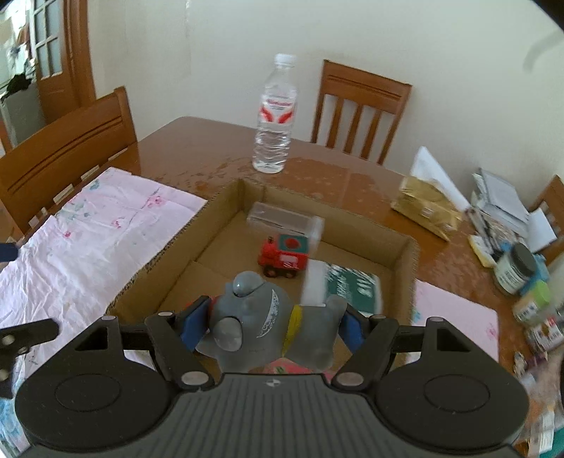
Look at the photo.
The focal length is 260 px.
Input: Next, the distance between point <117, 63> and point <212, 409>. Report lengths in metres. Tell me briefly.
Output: The segment joining point <117, 63> and point <212, 409> has a length of 1.970 metres.
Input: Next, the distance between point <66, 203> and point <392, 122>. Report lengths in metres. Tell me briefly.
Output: The segment joining point <66, 203> and point <392, 122> has a length of 1.150 metres.
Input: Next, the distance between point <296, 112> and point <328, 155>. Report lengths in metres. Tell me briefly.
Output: The segment joining point <296, 112> and point <328, 155> has a length of 0.731 metres.
